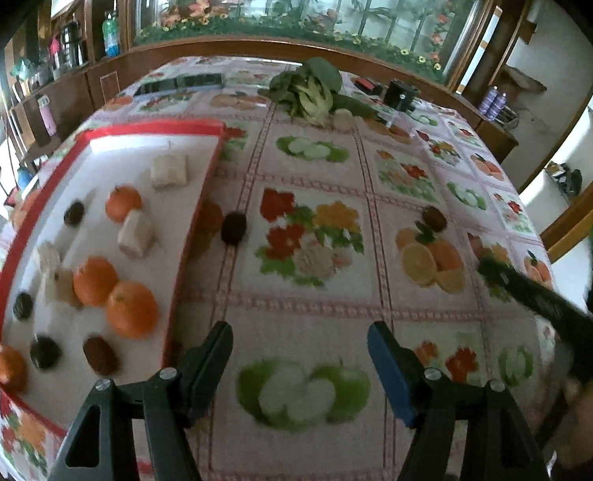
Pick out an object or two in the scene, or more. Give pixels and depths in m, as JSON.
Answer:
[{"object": "red-rimmed tray", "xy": [153, 127], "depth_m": 0.218}, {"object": "dark fruit", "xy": [234, 228], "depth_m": 0.175}, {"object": "flowered tablecloth", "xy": [303, 301], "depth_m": 0.164}]

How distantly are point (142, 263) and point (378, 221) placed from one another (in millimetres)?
206

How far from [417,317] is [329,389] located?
0.304 ft

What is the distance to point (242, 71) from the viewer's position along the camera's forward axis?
407mm

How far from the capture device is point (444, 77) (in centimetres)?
95.8

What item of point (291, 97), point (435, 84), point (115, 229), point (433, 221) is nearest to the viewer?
point (115, 229)

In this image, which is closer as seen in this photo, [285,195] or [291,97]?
[285,195]

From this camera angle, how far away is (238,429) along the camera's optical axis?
108 mm

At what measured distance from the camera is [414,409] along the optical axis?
0.056 metres

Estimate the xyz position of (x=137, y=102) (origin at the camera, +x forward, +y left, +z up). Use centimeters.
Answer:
(30.0, 27.0, 24.5)

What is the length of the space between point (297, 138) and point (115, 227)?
21.9 cm

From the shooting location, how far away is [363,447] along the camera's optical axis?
0.110 meters

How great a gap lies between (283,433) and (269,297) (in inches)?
3.63

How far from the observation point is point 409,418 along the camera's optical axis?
0.056 meters

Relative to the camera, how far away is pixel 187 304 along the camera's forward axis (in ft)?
0.485

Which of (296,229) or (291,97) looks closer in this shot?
(296,229)

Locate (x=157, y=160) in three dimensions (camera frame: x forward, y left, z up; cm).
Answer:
(18.4, 12.4, 7.4)

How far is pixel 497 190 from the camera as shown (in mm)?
326
